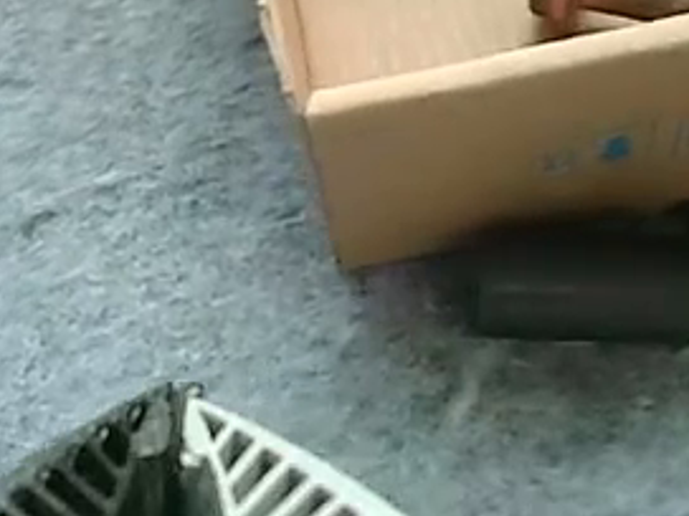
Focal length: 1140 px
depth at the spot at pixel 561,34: 9 inches
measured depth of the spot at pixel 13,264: 8 inches
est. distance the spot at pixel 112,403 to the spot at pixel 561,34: 4 inches
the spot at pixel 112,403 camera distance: 8 inches
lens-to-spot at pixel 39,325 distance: 8 inches
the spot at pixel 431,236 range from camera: 8 inches
